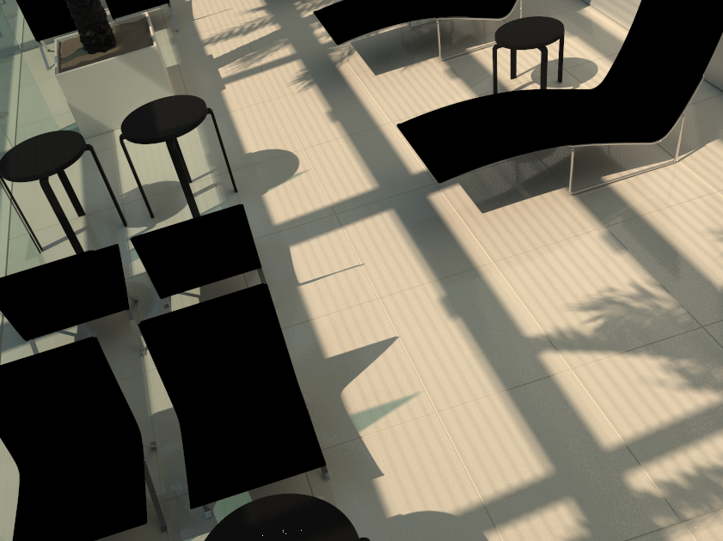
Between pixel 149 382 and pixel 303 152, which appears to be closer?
pixel 149 382

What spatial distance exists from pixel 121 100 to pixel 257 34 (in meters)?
2.10

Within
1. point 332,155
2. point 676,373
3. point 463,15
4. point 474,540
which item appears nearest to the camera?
point 474,540

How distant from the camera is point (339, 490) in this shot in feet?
12.8

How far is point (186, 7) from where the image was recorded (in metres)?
10.3

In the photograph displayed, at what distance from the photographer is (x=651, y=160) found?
593cm

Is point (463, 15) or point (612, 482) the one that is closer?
point (612, 482)

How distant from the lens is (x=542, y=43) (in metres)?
6.55

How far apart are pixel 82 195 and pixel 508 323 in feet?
13.8

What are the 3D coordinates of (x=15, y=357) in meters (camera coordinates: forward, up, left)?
(5.26, -0.61, 2.47)

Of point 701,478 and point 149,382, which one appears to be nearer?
point 701,478

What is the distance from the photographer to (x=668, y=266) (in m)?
4.95

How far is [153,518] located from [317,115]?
4492 mm

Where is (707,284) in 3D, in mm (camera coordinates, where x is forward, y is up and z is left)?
(4763, -99, -2122)

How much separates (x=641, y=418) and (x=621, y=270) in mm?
1262

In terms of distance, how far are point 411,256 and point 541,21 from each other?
104 inches

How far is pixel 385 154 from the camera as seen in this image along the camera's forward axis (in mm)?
6641

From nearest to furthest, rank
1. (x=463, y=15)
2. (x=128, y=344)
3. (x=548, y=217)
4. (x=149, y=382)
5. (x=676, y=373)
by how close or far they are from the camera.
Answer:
(x=676, y=373) → (x=149, y=382) → (x=128, y=344) → (x=548, y=217) → (x=463, y=15)

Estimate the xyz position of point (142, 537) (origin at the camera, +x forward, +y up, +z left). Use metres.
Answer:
(3.84, -1.43, 1.19)

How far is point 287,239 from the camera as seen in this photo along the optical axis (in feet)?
19.3

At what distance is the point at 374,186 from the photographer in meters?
6.27

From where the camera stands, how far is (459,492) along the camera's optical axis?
379cm

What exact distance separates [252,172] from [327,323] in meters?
2.24
